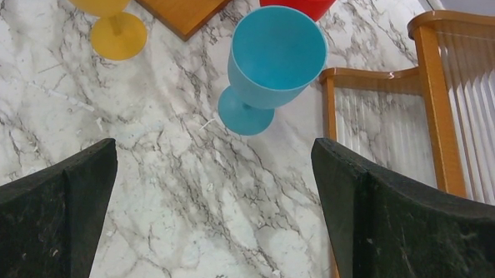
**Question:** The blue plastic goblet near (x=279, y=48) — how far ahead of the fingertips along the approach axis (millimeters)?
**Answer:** Approximately 171 mm.

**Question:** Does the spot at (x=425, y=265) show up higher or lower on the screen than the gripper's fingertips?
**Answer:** Lower.

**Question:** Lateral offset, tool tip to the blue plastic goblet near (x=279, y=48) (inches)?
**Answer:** Right by 2 in.

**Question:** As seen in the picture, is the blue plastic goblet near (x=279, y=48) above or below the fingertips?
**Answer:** Above.

